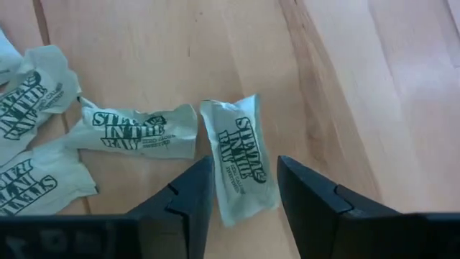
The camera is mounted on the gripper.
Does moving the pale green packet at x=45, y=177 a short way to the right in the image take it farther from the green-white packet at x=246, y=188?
no
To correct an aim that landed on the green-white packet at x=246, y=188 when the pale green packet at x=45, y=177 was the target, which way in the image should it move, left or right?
left
